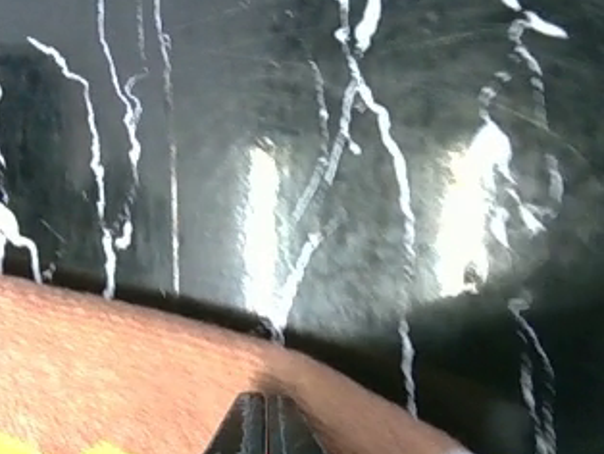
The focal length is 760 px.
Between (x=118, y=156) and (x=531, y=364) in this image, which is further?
(x=118, y=156)

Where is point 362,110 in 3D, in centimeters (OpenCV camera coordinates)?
(1.0, -2.0, 13.4)

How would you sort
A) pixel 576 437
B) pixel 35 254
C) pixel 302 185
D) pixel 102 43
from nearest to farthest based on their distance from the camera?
pixel 576 437 → pixel 302 185 → pixel 102 43 → pixel 35 254

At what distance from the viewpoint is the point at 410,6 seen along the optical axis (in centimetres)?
12.6

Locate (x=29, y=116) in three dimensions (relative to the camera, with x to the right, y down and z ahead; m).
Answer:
(-0.066, -0.027, 0.184)

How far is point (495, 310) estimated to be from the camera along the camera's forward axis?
0.13m

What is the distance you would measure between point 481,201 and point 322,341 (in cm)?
4.3

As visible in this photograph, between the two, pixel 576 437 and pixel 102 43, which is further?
pixel 102 43

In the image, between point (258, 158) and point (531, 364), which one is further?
point (258, 158)

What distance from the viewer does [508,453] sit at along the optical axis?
130 mm

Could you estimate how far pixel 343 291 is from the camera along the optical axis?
5.61 inches

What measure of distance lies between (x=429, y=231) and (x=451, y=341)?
2.0 centimetres

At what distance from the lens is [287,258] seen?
0.487 ft

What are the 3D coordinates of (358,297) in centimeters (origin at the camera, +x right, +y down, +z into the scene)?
(1.1, 1.3, 14.1)

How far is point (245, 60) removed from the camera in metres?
0.15

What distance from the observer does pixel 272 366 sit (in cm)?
14.8

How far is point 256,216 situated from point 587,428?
7.2 cm

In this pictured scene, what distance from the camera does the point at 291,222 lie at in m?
0.15

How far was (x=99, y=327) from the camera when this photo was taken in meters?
0.18

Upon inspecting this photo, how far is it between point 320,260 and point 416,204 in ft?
0.08

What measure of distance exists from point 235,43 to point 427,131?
0.04m

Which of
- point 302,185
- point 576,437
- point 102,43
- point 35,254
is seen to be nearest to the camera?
point 576,437

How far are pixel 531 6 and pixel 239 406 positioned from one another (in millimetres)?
80
